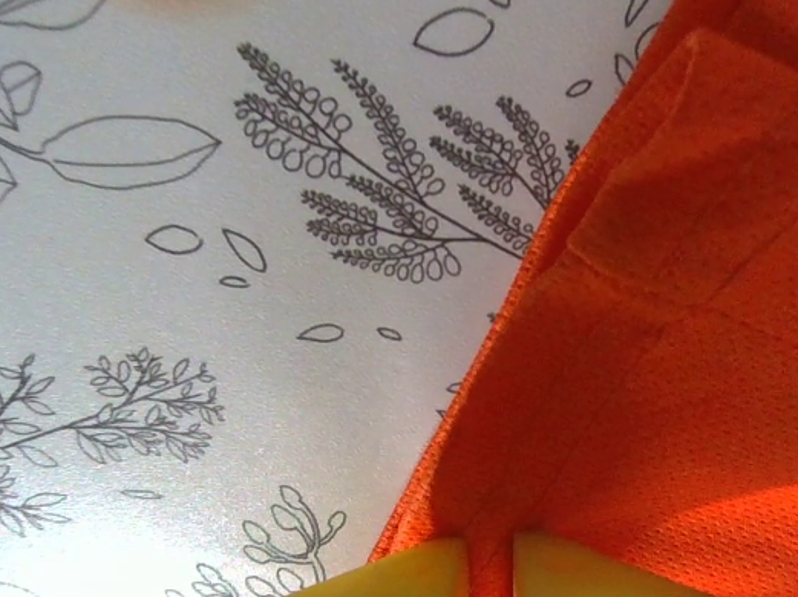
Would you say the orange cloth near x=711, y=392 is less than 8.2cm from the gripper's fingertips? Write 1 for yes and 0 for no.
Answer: 1
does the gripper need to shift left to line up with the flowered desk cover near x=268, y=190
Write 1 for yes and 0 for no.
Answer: 1
